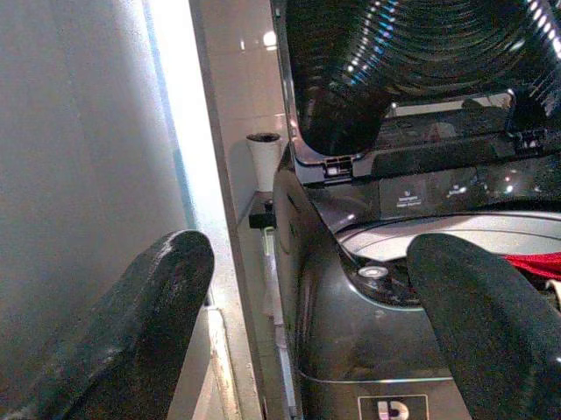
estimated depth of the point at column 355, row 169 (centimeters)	60.4
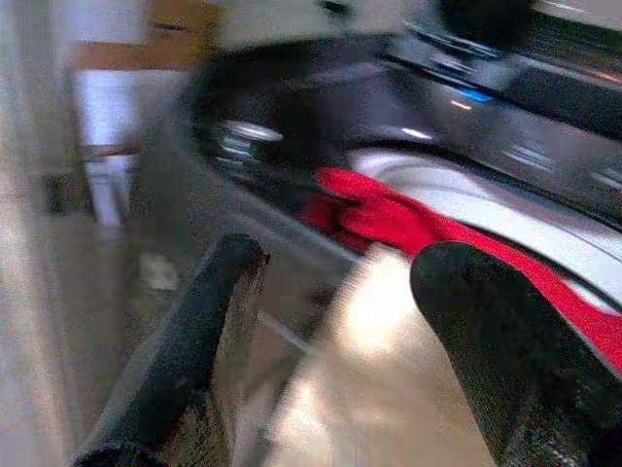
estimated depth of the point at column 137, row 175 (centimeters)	23.8
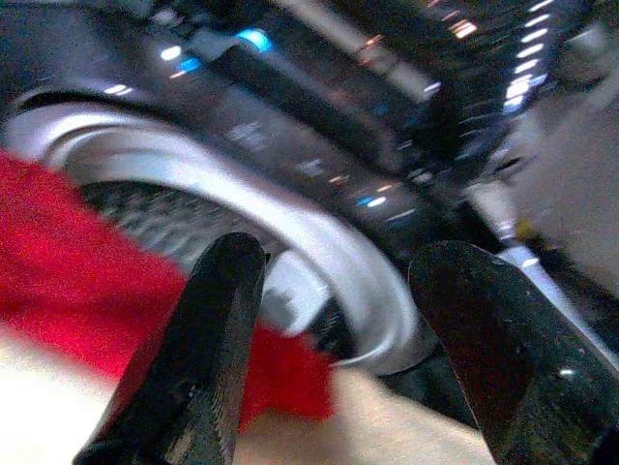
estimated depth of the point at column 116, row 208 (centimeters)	44.7
